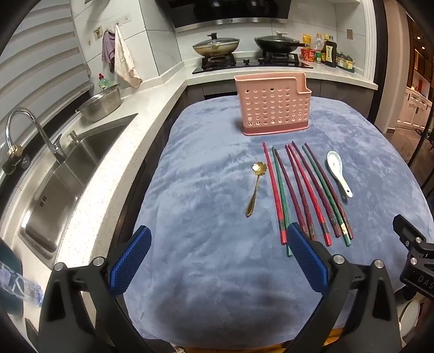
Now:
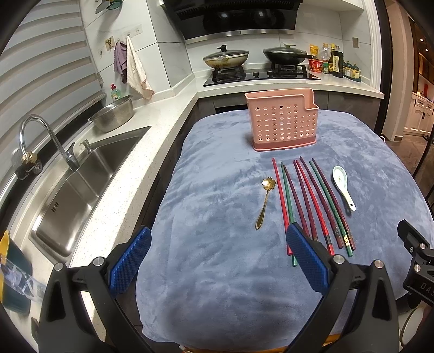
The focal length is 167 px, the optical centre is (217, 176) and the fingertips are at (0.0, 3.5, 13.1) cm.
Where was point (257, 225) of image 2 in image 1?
[248, 212]
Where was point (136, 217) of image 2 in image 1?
[121, 207]
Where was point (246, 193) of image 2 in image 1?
[236, 178]
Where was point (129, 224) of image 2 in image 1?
[113, 214]
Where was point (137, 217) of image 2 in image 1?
[121, 206]
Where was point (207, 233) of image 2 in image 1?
[194, 221]
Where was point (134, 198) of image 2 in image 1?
[118, 187]
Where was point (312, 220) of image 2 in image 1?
[306, 207]
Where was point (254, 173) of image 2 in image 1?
[243, 158]
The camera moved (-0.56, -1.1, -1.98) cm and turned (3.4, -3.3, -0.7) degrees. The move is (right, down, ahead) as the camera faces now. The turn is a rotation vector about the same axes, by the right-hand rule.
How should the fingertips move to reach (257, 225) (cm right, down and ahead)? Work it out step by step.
Match in image 1: (248, 212)
Lens distortion: small
Without the rotation = (248, 212) rotated by (-3.4, 3.3, 0.7) degrees = (258, 223)
Shift in y = 223 - 225 = -2 px, too small to triangulate
Depth by eye ≈ 27.4 cm
Right of the camera ≈ 6.9 cm
Down from the camera ≈ 8.5 cm
From the fingertips = (right, down, depth) - fingertips = (6.9, 8.5, 27.4) - (0.0, 3.5, 13.1) = (6.9, 5.0, 14.3) cm
Is that point where the fingertips would close? no
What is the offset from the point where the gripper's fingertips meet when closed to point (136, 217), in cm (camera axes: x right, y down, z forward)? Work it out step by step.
Match in image 1: (121, 207)
Lens distortion: too large to triangulate
Depth by eye ≈ 32.2 cm
Right of the camera ≈ -17.4 cm
Down from the camera ≈ 9.0 cm
From the fingertips = (right, down, depth) - fingertips = (-17.4, 9.0, 32.2) - (0.0, 3.5, 13.1) = (-17.4, 5.5, 19.1) cm
Is that point where the fingertips would close? no
